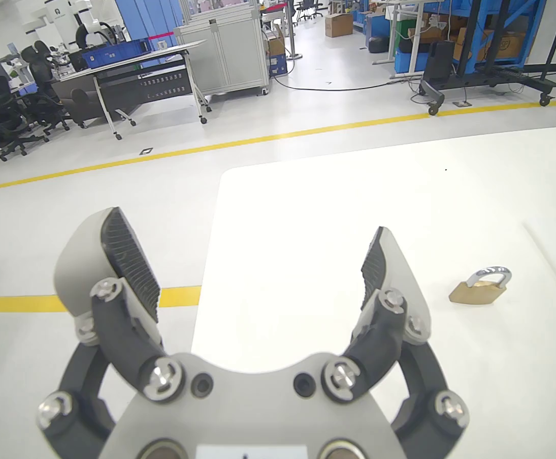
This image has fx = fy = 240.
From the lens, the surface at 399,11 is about 269 cm away.
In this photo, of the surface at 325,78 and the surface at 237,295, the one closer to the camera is the surface at 237,295.
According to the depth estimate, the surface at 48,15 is 244 cm from the camera.
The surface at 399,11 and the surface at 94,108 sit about 406 cm from each other.
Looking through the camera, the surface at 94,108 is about 297 cm away.
